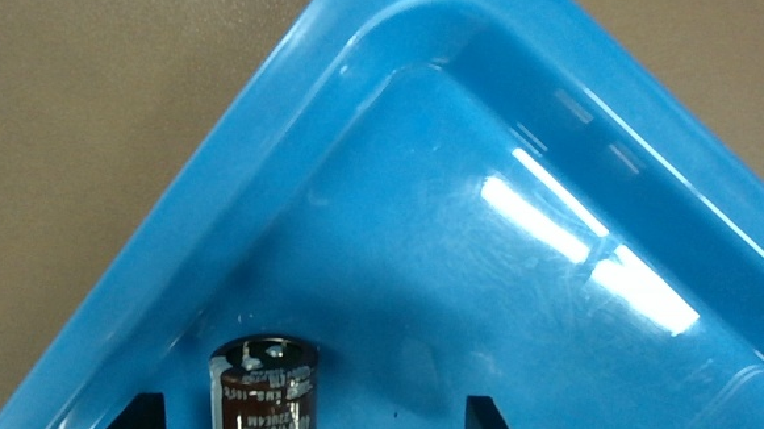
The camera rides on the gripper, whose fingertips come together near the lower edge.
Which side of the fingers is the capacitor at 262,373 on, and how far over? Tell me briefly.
Something like 1.2 cm to the left.
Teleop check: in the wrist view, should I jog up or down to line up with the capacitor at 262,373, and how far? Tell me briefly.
Just 2.8 cm up.
